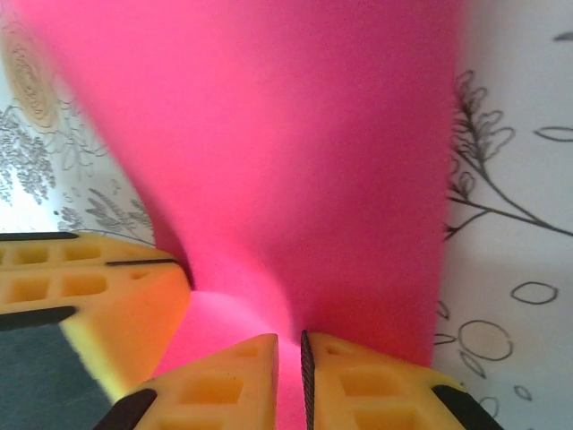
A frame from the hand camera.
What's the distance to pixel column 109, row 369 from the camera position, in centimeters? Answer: 8.6 cm
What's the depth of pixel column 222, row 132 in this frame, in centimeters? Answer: 8.4 cm
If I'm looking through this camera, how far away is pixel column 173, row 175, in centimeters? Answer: 10.3 cm
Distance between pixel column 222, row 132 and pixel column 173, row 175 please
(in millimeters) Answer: 27 mm
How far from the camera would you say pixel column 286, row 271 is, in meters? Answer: 0.087 m
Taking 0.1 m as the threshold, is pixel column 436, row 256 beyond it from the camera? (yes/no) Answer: no
